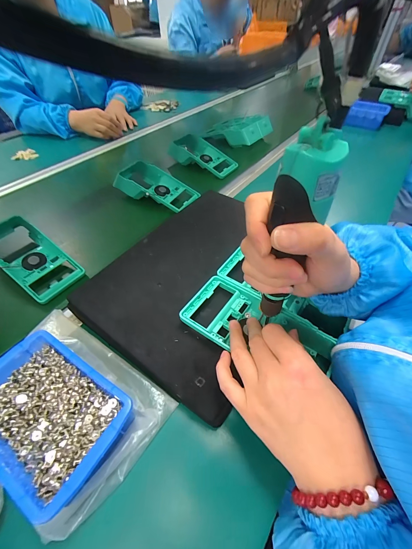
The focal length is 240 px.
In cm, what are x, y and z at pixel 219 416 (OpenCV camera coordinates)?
(1.4, 14.7, 25.0)

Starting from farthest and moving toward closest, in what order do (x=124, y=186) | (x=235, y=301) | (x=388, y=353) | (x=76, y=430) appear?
(x=124, y=186), (x=235, y=301), (x=76, y=430), (x=388, y=353)

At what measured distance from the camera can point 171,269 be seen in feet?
1.19

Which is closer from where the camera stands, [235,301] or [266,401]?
[266,401]

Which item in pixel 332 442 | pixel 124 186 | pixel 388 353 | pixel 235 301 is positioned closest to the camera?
pixel 332 442

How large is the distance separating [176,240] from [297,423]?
303 millimetres

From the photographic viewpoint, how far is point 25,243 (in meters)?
0.46

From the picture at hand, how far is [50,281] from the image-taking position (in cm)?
38.6

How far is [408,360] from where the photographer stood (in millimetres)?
186

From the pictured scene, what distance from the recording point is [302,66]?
159.9 cm

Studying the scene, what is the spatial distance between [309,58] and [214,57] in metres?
0.82

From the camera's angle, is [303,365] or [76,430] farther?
[76,430]

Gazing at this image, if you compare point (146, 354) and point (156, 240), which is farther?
point (156, 240)

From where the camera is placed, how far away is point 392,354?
0.633ft

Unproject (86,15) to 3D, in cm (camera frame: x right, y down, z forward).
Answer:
(-38.6, -83.2, 78.0)

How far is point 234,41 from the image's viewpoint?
1263 millimetres

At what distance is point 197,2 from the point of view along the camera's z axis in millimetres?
1089

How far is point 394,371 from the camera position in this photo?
181 millimetres

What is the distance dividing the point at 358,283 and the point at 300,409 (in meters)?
0.13

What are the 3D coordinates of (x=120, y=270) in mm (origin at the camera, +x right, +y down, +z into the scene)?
(-127, -6, 359)

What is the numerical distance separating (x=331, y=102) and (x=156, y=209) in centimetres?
42.5

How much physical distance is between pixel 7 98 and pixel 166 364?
3.223 feet

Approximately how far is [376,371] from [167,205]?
443 mm
